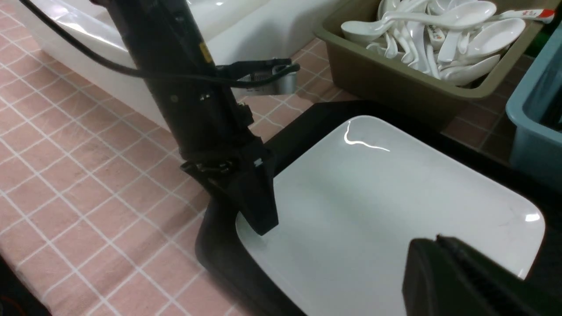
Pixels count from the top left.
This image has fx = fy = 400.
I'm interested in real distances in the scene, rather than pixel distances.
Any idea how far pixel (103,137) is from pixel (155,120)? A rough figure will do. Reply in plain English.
Straight-line distance, pixel (103,137) to pixel (155,120): 68 millimetres.
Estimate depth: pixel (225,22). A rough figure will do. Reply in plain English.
Pixel (225,22) is at a depth of 425 millimetres.
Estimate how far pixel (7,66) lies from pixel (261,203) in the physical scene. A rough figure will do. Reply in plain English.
From pixel (261,203) to pixel (7,66) it is 520 millimetres.
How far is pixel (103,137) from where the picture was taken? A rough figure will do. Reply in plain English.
Pixel (103,137) lies at roughly 512 millimetres from the camera.
